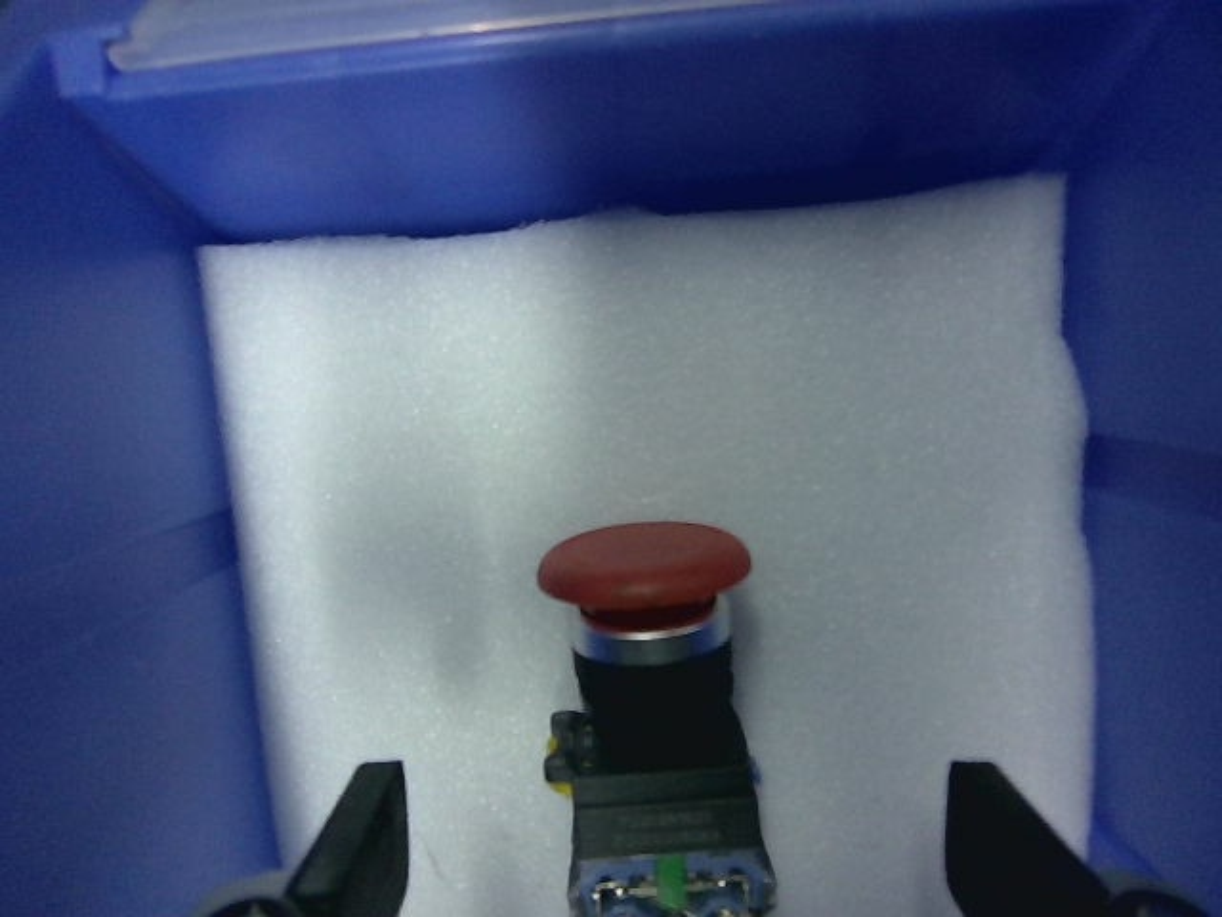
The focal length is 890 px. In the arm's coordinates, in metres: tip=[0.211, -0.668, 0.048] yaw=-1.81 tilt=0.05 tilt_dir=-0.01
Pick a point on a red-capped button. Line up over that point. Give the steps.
Red-capped button: at (621, 572)
Where the gripper would land: (684, 779)
Gap right in the picture: about -0.011 m
Gap up in the picture: about 0.040 m
Picture right, in the arm's axes = (cos(yaw), sin(yaw)) = (cos(-1.81), sin(-1.81)) = (-0.237, -0.972)
Picture up, in the arm's axes = (-sin(yaw), cos(yaw)) = (0.972, -0.237)
Move = gap right * picture right + gap up * picture up = -0.011 * (-0.237, -0.972) + 0.040 * (0.972, -0.237) = (0.041, 0.001) m
Target = tip + move = (0.211, -0.668) + (0.041, 0.001) = (0.252, -0.667) m
Length of the move = sqrt(0.041^2 + 0.001^2) = 0.041 m
Lined up before moving (within 0.02 m)? 0.041 >= 0.02, so no
